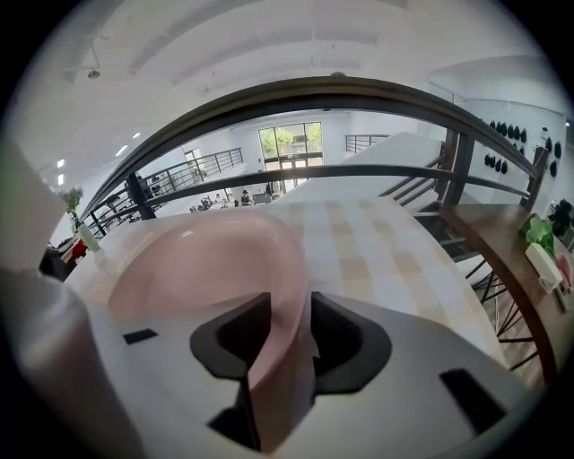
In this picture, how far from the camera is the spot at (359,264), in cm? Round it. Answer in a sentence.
The spot at (359,264) sits 14 cm from the camera.
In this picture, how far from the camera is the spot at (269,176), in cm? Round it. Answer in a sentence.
The spot at (269,176) sits 38 cm from the camera.
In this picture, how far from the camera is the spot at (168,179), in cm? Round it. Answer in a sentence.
The spot at (168,179) sits 306 cm from the camera.
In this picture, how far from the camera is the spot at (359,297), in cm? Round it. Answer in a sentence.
The spot at (359,297) sits 11 cm from the camera.
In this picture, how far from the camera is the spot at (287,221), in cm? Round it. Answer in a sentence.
The spot at (287,221) sits 22 cm from the camera.
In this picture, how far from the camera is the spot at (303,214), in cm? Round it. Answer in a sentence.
The spot at (303,214) sits 24 cm from the camera.
